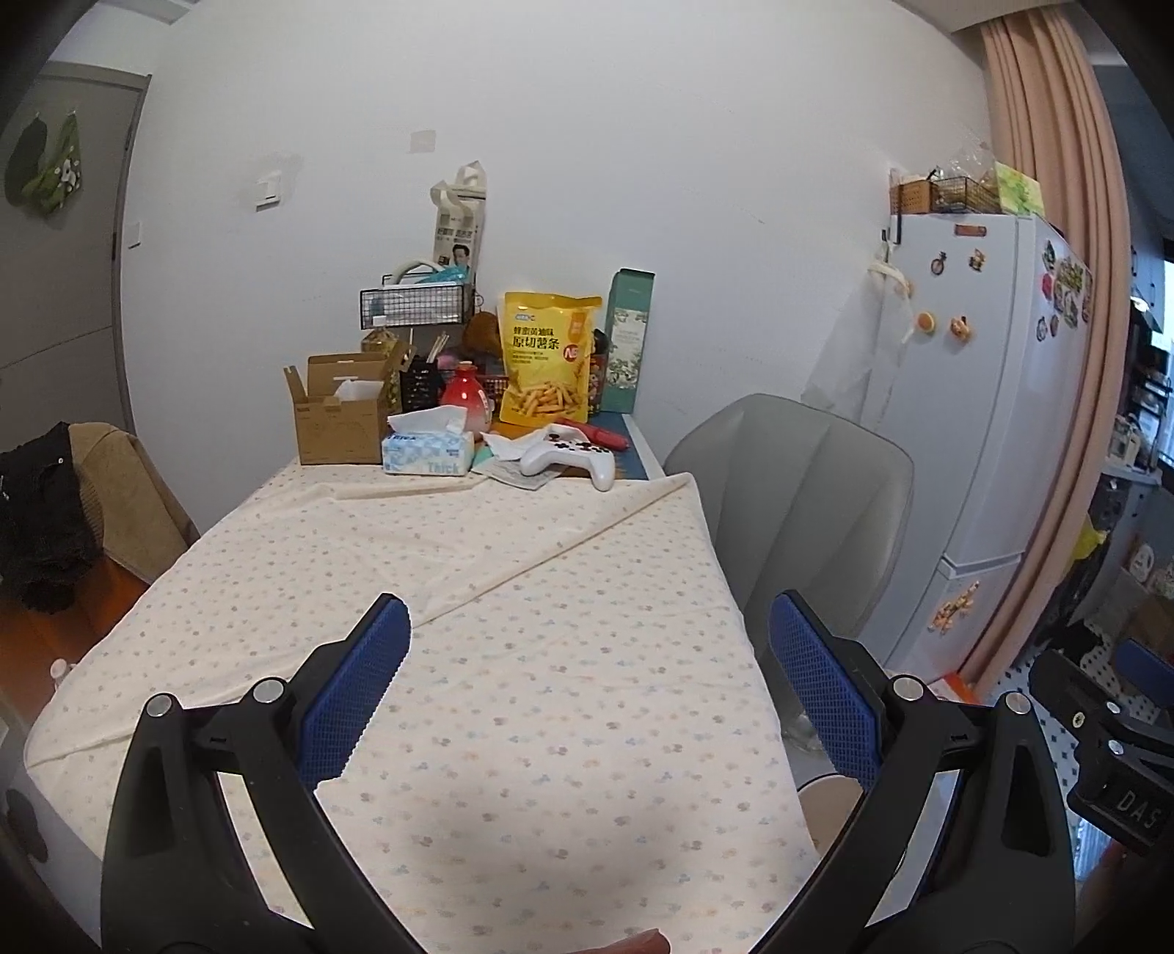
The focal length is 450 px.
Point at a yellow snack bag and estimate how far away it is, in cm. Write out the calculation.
Position in the image: (548, 343)
Opposite edges: (503, 357), (589, 362)
Span in pixels = sqrt((589 - 503)**2 + (362 - 357)**2) = 86 px
Real span ~ 18.1 cm
Distance from the camera = focal length * real span / span in pixels = 450 * 18.1 / 86 = 94.7 cm
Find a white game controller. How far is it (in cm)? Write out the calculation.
Position in the image: (560, 448)
Opposite edges: (529, 448), (615, 466)
Span in pixels = sqrt((615 - 529)**2 + (466 - 448)**2) = 88 px
Real span ~ 14.3 cm
Distance from the camera = focal length * real span / span in pixels = 450 * 14.3 / 88 = 73.1 cm
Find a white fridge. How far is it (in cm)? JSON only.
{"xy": [947, 409], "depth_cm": 84.4}
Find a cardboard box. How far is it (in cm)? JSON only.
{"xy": [336, 432], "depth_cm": 67.6}
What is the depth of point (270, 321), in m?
1.017
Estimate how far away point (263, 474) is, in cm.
119.6
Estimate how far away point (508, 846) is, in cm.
21.3
